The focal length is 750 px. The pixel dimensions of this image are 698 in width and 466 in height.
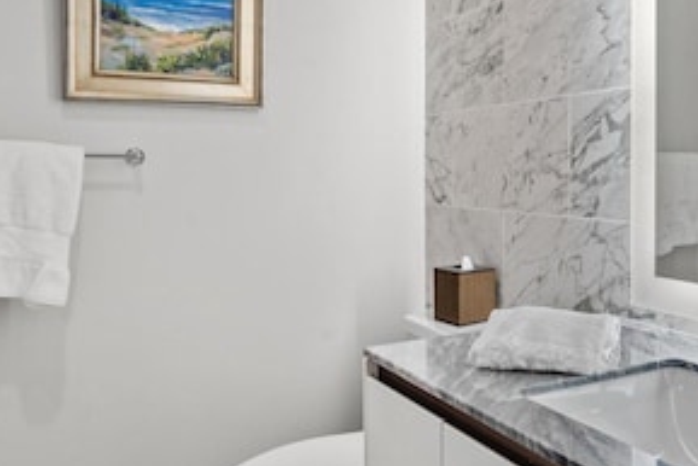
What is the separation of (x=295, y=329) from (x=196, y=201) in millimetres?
498

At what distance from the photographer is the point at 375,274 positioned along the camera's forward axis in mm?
2513

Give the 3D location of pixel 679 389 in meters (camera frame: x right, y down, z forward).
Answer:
(0.57, 0.27, 1.23)

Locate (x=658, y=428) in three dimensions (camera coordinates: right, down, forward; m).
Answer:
(0.52, 0.33, 1.22)

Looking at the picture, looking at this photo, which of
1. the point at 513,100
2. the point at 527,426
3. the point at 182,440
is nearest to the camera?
the point at 527,426

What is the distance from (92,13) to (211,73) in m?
0.33

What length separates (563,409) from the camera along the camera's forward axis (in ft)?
3.86

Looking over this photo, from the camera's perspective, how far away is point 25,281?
207cm

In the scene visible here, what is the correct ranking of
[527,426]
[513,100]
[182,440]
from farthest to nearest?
[182,440], [513,100], [527,426]

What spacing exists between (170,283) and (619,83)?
1385mm

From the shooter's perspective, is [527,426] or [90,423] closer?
[527,426]

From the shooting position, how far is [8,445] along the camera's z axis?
218 cm

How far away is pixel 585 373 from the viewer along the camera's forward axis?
1.23m

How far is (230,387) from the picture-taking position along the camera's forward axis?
237 cm

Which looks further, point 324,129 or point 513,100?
point 324,129

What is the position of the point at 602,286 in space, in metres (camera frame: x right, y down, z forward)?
(0.59, 0.12, 1.67)

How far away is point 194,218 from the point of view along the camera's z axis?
230 centimetres

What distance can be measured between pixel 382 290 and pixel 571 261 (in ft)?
2.85

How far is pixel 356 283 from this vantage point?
249 centimetres

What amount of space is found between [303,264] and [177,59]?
0.71 metres

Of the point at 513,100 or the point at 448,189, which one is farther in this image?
the point at 448,189

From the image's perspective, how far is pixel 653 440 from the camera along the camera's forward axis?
1205mm

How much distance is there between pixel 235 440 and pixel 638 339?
136 cm
